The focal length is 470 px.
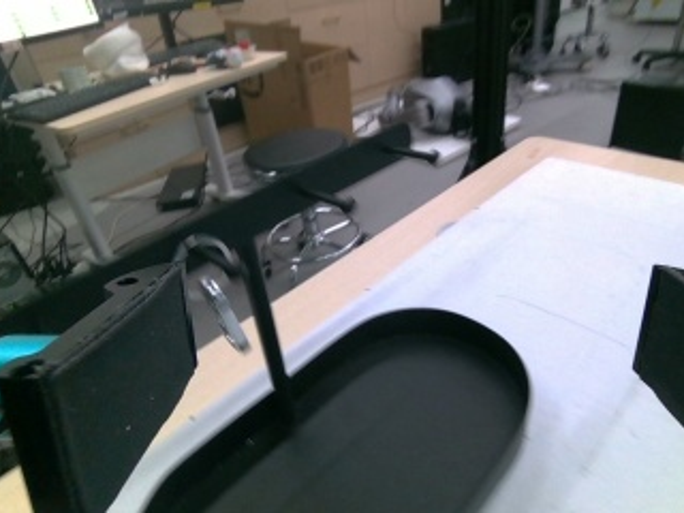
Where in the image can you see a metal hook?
[225,315]

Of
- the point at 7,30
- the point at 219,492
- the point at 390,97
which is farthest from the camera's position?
the point at 390,97

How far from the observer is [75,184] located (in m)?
1.53

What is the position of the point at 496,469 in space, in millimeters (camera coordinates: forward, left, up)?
(268, -91, -126)

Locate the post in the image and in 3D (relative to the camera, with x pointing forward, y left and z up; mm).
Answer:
(270, 345), at (292, 44, -55)

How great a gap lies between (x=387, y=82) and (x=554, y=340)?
2998 millimetres

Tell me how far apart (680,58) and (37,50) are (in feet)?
11.96

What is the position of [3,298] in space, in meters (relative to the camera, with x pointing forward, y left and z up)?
(1.362, 0.959, -0.119)

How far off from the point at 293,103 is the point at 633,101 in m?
1.47

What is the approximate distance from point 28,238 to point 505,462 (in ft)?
7.29

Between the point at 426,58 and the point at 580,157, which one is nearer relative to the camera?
the point at 580,157

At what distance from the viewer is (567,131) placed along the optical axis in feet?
8.28

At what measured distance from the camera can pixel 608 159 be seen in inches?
26.23

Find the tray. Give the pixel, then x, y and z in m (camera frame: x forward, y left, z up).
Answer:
(417, 428), at (0.329, -0.054, -0.123)

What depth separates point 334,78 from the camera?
215.8cm

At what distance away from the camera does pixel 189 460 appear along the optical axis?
0.985 ft

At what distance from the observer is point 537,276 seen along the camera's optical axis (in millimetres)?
451

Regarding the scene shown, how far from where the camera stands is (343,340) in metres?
0.38

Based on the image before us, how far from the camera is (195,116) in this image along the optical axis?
1.86 metres

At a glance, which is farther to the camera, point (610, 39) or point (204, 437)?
point (610, 39)
